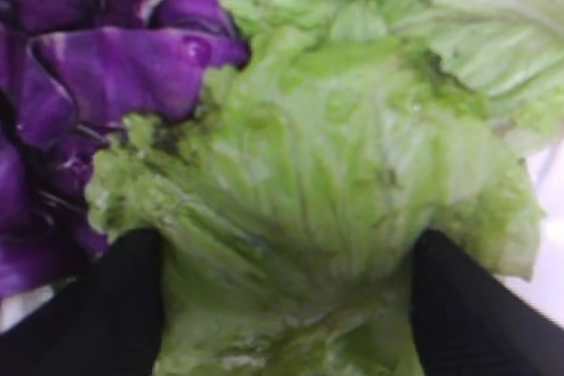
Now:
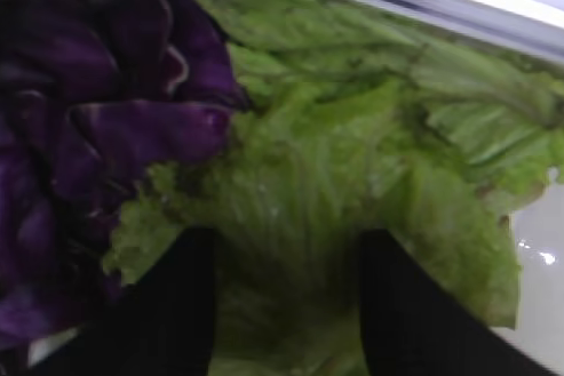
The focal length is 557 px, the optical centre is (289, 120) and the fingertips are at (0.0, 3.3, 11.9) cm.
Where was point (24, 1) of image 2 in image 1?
out of view
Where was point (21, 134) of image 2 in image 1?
out of view
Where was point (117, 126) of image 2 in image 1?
[86, 60]
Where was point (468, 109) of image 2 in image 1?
[489, 32]
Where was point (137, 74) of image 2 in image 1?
out of view
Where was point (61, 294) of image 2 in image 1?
[33, 248]
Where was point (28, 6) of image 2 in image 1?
out of view
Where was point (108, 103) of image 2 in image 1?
[74, 32]
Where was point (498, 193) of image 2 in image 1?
[519, 132]
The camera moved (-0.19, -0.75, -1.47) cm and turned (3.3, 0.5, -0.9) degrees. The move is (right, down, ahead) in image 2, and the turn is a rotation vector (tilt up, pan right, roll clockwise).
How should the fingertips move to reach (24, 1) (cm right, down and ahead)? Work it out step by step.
Same point in image 1: out of view, so can't triangulate
Depth by eye ≈ 10.7 cm
Right of the camera = (x - centre x) × depth / focal length = (24 - 289) × 10.7 / 557 = -5.1 cm
Down from the camera = (y - centre y) × depth / focal length = (1 - 120) × 10.7 / 557 = -2.3 cm
Offset = (right, down, depth) - fingertips = (-5.1, -2.3, 10.7) - (0.0, 3.3, 11.9) = (-5.1, -5.6, -1.2) cm
Would the fingertips close on that exact spot? no
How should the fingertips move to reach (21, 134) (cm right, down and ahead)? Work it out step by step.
Same point in image 1: out of view, so can't triangulate
Depth by eye ≈ 12.1 cm
Right of the camera = (x - centre x) × depth / focal length = (21 - 289) × 12.1 / 557 = -5.8 cm
Down from the camera = (y - centre y) × depth / focal length = (134 - 120) × 12.1 / 557 = 0.3 cm
Offset = (right, down, depth) - fingertips = (-5.8, 0.3, 12.1) - (0.0, 3.3, 11.9) = (-5.8, -3.0, 0.2) cm
Would the fingertips close on that exact spot? no
